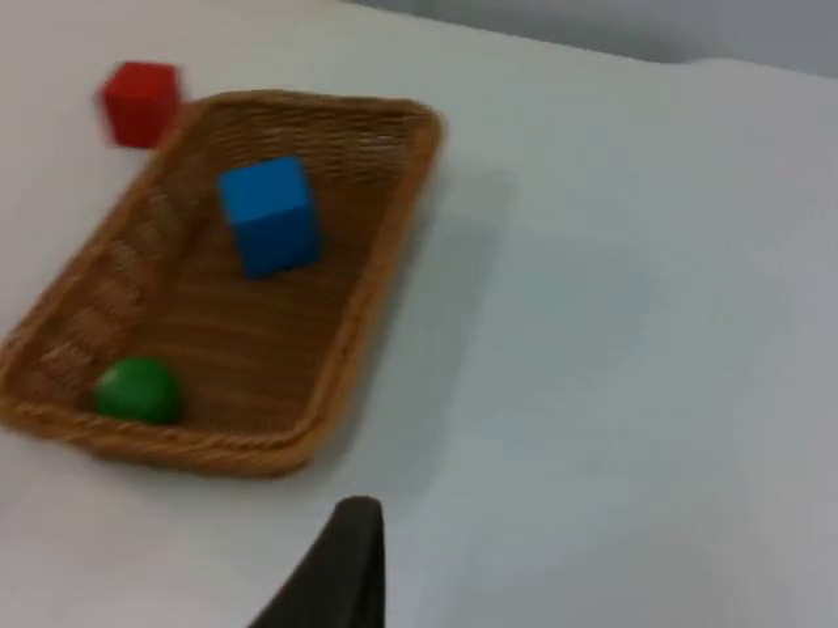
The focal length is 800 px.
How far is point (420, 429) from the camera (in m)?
0.458
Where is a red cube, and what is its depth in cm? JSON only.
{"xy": [140, 97], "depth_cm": 59.9}
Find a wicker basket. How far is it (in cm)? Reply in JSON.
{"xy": [263, 353], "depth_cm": 48.1}
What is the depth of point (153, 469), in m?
0.444
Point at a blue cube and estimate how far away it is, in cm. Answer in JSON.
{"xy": [266, 196], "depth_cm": 49.5}
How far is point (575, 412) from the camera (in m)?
0.463
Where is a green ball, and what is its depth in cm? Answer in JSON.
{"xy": [138, 389], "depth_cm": 42.1}
